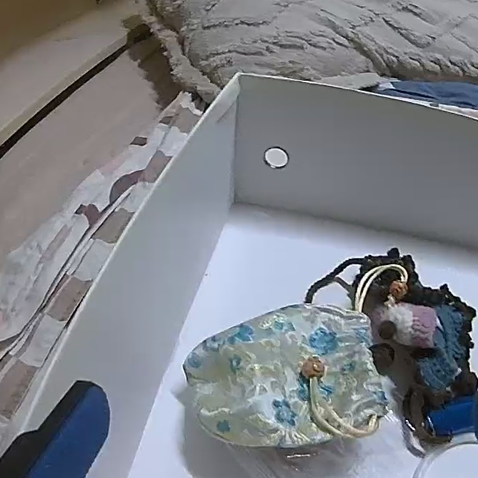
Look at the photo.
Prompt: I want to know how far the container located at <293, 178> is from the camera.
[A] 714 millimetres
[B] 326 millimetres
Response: B

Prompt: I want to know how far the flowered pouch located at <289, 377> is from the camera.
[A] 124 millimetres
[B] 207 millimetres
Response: B

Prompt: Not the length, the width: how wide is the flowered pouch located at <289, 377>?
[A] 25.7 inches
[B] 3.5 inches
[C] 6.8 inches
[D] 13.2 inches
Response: B

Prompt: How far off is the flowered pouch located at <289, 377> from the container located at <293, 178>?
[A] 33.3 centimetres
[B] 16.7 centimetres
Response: B

